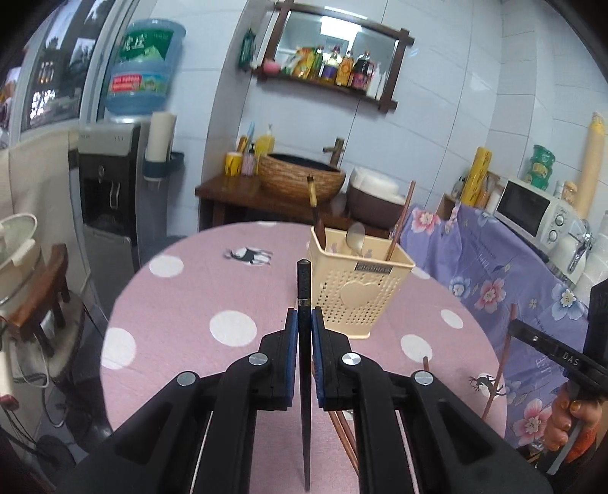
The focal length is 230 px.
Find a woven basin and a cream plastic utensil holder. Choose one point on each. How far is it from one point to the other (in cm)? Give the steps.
Woven basin: at (284, 174), depth ≈ 83.1 cm
Cream plastic utensil holder: at (353, 288), depth ≈ 29.8 cm
Offset in the image plane ≈ 37.2 cm
Depth offset = 83.1 - 29.8 = 53.3 cm
Total distance = sqrt(offset in the image plane^2 + depth offset^2) = sqrt(37.2^2 + 53.3^2) = 65.0 cm
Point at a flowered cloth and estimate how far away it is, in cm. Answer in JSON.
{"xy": [488, 268], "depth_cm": 78.8}
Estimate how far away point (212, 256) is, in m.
0.462
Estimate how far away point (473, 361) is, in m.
0.353
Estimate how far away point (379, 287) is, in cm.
30.5
